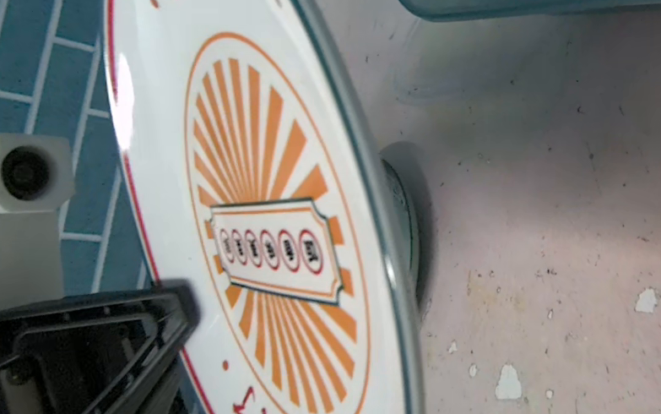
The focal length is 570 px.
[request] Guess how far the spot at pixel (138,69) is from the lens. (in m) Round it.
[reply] Roughly 0.22 meters.
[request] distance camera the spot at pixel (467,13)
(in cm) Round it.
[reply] The spot at pixel (467,13) sits about 24 centimeters away.
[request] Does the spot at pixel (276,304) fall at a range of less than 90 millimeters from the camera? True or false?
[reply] false
